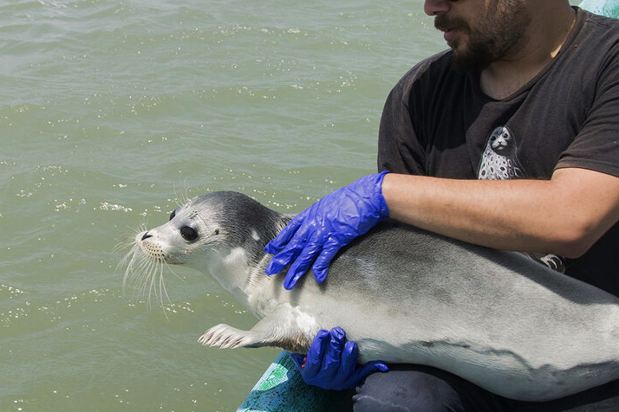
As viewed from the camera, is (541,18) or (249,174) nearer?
(541,18)

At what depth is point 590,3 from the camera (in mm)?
4994

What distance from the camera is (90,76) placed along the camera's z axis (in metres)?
8.94

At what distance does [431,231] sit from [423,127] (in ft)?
1.55

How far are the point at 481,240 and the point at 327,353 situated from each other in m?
0.57

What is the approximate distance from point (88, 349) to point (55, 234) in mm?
1401

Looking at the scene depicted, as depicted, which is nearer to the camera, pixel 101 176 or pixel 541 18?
pixel 541 18

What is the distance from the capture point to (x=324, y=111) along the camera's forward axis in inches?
332

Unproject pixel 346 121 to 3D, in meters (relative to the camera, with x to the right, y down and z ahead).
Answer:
(0.36, -0.83, 8.19)

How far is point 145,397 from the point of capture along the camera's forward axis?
4495mm

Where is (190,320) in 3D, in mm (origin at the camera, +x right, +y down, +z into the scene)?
(-748, 720, 5190)

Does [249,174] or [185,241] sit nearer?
[185,241]

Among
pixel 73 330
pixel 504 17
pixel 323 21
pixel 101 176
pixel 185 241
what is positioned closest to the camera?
pixel 504 17

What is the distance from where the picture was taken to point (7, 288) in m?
5.28

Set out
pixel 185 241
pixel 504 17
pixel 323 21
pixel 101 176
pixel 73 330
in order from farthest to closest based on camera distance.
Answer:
1. pixel 323 21
2. pixel 101 176
3. pixel 73 330
4. pixel 185 241
5. pixel 504 17

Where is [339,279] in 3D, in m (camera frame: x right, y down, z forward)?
(0.09, 0.23, 2.62)

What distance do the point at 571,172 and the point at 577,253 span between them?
0.23 meters

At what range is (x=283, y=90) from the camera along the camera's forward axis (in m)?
8.95

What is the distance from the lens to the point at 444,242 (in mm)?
2489

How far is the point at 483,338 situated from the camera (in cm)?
237

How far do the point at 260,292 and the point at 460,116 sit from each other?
905mm

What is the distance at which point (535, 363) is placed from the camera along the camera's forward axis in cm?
233

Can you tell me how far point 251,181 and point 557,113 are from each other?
4.40 metres
